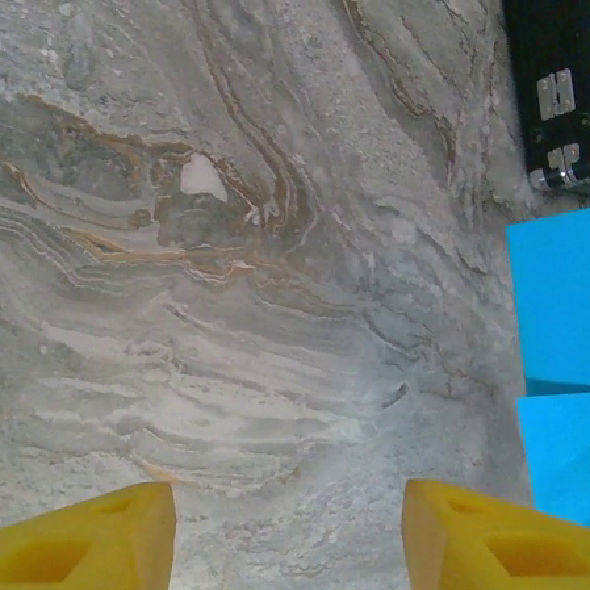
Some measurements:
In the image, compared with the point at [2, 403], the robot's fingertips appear lower.
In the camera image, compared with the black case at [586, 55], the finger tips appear lower.
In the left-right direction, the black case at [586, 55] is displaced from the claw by 21.6 cm to the right.
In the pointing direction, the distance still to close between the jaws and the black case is 34.7 cm.
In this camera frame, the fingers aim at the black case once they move up.
